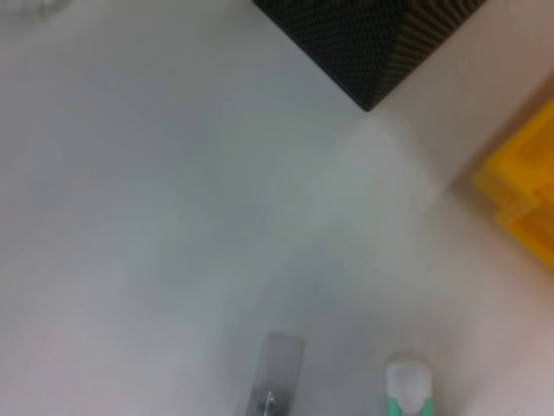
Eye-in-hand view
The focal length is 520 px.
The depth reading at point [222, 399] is 7.5 in.
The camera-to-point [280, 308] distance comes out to 7.7 in.
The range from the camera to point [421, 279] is 7.6 in.
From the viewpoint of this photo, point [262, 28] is 8.3 in away.
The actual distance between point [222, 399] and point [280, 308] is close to 1.5 in.
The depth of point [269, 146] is 8.0 in.
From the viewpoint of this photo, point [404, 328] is 7.6 in away.
